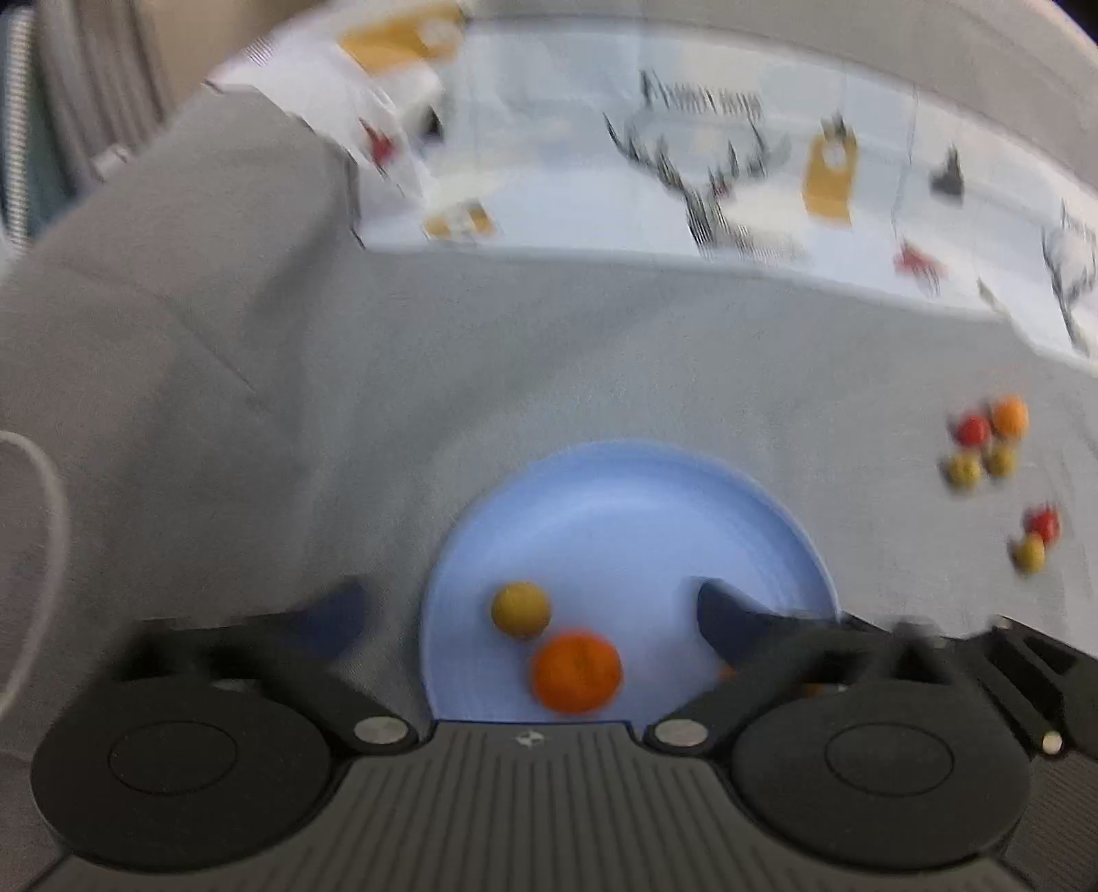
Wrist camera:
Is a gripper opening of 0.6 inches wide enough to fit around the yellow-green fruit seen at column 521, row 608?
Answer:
No.
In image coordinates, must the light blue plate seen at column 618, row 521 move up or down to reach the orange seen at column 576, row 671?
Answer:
down
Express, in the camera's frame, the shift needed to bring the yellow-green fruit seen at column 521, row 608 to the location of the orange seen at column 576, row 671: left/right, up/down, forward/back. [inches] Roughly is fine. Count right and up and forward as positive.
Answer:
(1, -1, -1)
